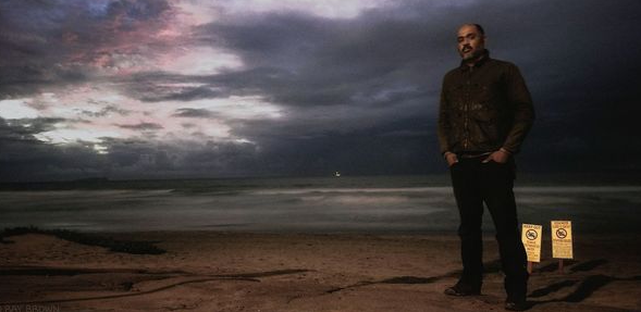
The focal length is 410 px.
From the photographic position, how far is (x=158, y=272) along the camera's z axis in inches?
232

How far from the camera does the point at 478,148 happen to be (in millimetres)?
3537

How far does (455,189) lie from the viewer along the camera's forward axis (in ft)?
12.7

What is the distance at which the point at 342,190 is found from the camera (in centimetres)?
6046

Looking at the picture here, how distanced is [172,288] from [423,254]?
562 centimetres

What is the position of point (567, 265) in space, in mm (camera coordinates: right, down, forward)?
(4377, 1949, 7219)

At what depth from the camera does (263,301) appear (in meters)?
3.78

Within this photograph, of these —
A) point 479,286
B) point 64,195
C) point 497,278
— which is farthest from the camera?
point 64,195

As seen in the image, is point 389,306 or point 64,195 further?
point 64,195

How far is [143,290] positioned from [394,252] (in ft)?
18.9

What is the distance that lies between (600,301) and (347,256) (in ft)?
16.0

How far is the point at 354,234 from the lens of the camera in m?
13.9

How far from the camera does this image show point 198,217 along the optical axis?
2199 cm

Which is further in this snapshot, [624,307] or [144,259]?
[144,259]

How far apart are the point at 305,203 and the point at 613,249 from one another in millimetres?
25339

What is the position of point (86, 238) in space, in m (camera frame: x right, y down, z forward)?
(-5.30, 1.88, 9.18)

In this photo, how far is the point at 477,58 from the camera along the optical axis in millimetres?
3675

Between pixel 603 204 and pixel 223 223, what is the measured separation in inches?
945

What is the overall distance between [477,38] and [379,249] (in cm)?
657

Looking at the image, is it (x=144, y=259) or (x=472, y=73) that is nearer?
(x=472, y=73)

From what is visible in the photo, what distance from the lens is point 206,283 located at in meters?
4.72

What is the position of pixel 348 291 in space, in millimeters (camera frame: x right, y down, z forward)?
(291, 1400, 4182)

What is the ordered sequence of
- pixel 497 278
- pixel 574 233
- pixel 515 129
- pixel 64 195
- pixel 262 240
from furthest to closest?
pixel 64 195 > pixel 574 233 > pixel 262 240 > pixel 497 278 > pixel 515 129
